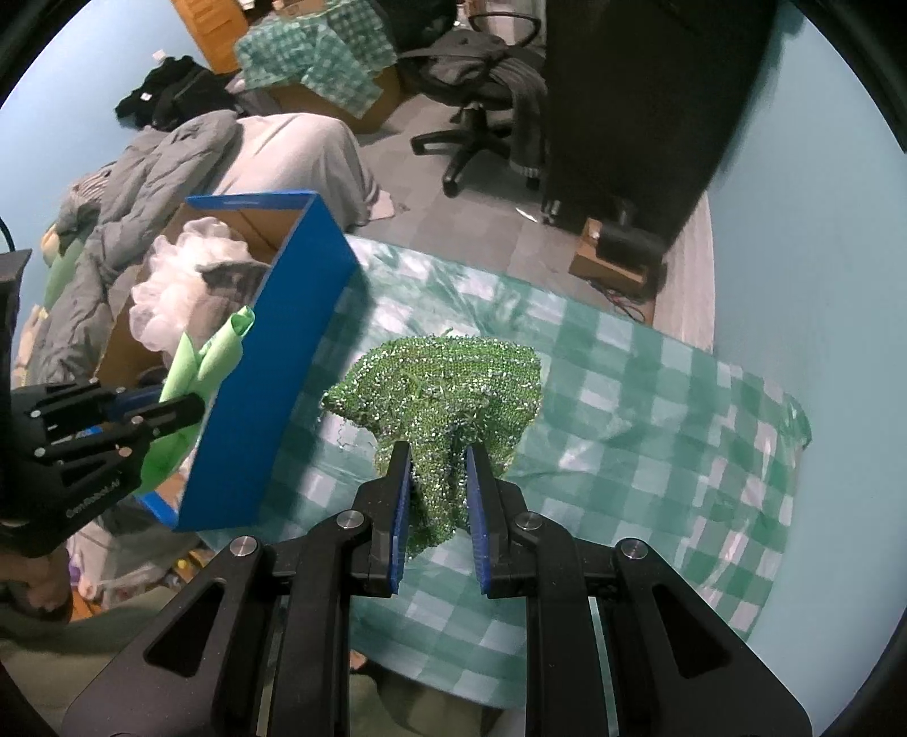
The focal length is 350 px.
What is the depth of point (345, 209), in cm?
120.4
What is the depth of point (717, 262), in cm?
58.1
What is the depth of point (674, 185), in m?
0.711
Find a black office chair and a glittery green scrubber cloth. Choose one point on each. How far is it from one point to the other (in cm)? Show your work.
Black office chair: at (482, 85), depth ≈ 78.6 cm
Glittery green scrubber cloth: at (443, 386), depth ≈ 12.8 cm
Difference in the image plane ≈ 85.2 cm
Depth difference = 78.6 - 12.8 = 65.8 cm
Straight-line distance = √(difference in the image plane² + depth difference²) = √(85.2² + 65.8²) = 107.7 cm
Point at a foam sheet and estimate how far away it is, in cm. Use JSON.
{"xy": [210, 352], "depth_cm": 16.4}
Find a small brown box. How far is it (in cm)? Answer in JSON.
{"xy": [613, 255], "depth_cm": 95.7}
